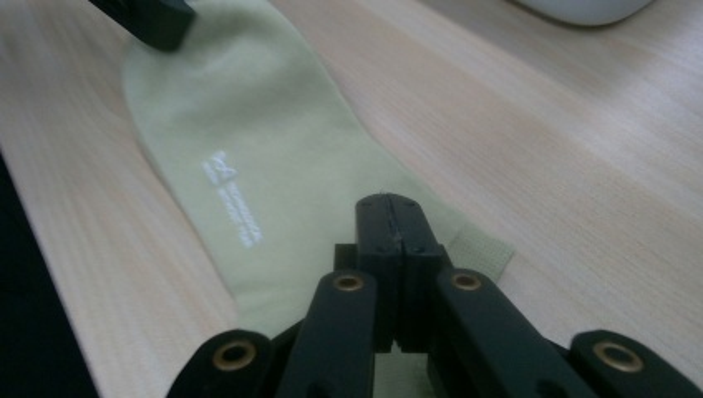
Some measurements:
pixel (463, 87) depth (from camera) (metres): 0.17
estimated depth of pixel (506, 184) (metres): 0.14
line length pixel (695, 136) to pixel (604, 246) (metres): 0.07
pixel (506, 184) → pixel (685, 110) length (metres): 0.09
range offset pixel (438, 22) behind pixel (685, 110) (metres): 0.04
